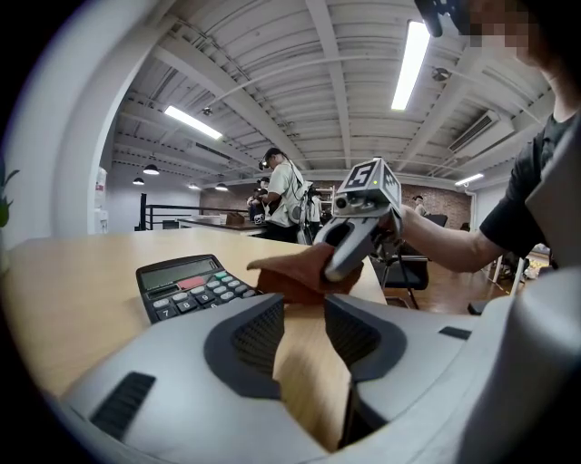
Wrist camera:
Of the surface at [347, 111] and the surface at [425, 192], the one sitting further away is the surface at [425, 192].
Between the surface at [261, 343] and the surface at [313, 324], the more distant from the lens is the surface at [313, 324].
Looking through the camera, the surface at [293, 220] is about 1.236 metres away.
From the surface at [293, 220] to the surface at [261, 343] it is 1.175 metres.
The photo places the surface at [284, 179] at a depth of 1.145 metres.
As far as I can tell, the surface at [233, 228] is 1.011 metres from the camera.
